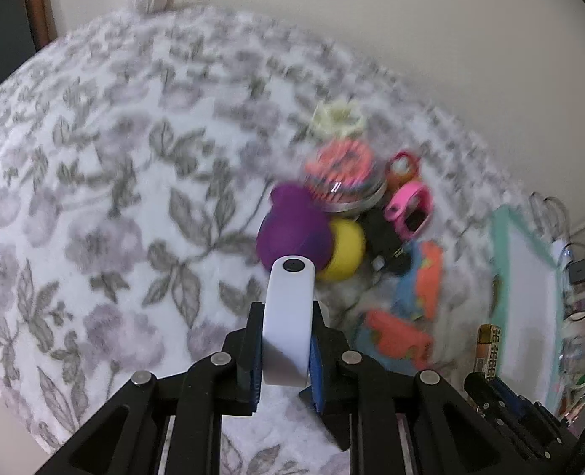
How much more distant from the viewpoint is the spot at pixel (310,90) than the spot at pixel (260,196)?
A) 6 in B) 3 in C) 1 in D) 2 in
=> B)
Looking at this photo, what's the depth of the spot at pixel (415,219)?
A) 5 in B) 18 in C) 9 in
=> C)
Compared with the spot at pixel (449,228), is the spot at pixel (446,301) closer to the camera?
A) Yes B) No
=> A)
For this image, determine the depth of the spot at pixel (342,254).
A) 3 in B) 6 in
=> B)
